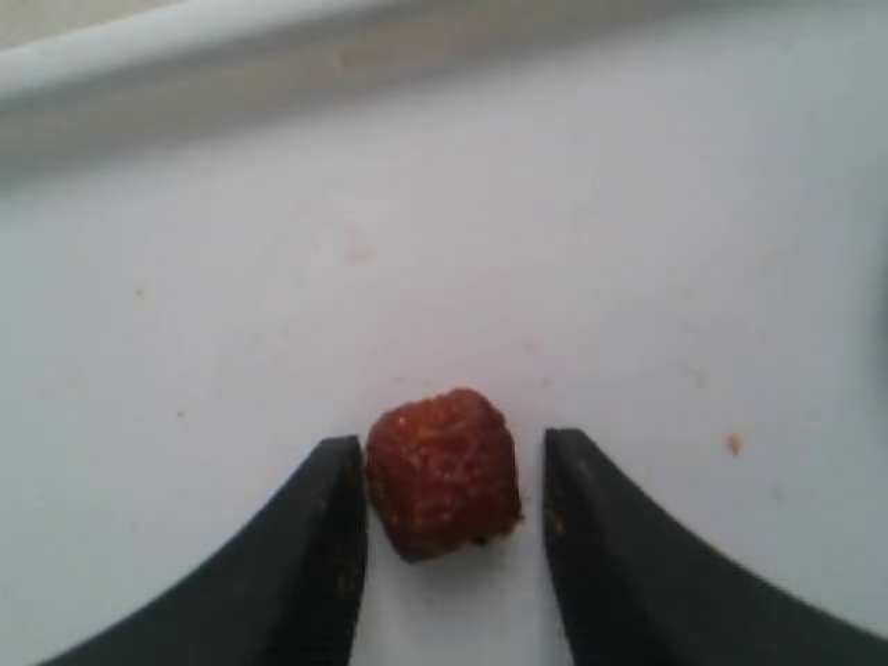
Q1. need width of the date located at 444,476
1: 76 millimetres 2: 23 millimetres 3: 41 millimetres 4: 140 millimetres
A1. 2

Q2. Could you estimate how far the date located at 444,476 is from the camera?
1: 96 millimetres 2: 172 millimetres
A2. 1

